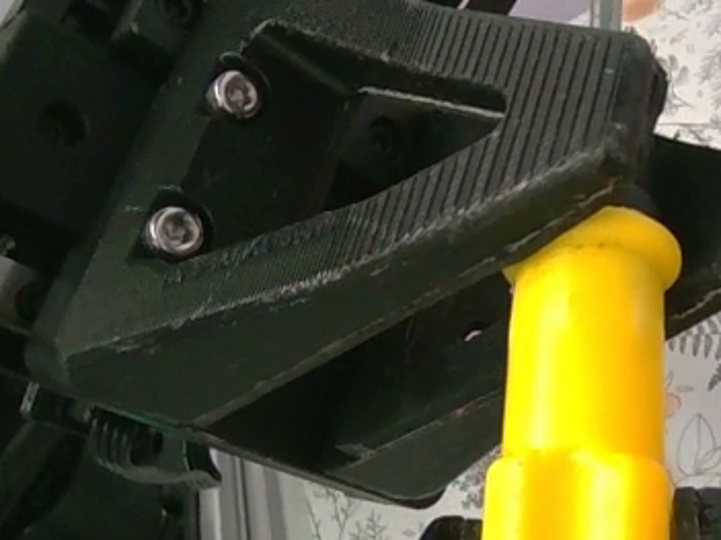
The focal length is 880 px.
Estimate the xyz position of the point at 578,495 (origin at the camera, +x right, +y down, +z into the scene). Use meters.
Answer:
(0.019, 0.020, 0.075)

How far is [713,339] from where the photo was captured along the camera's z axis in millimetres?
330

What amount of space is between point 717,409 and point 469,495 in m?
0.102

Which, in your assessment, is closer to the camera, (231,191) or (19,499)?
(231,191)

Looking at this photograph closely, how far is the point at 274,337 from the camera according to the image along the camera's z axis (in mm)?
108

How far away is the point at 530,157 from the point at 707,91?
401mm

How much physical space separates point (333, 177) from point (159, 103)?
0.091 ft

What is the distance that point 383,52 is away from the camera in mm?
110

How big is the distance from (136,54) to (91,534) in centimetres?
27.5

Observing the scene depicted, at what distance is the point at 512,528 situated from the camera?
0.247 ft

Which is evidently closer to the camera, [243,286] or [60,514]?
[243,286]

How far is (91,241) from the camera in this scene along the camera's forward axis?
0.136 metres

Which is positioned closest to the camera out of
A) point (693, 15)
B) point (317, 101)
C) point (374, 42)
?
point (374, 42)

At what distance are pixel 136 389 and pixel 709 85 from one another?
404mm

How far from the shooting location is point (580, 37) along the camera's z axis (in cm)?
8.8

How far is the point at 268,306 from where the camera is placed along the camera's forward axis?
103mm

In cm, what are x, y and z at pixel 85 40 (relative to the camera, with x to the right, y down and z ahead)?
(-4.1, -3.5, 14.1)

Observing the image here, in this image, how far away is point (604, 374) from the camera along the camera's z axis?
8.0 centimetres

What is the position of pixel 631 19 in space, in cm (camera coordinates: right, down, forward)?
(17.1, -15.9, 53.5)

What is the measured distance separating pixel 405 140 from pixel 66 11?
5.4 cm

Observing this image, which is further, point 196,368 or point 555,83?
point 196,368

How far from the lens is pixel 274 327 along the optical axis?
10.7 cm

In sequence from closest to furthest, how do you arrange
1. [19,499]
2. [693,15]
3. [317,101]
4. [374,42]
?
1. [374,42]
2. [317,101]
3. [19,499]
4. [693,15]
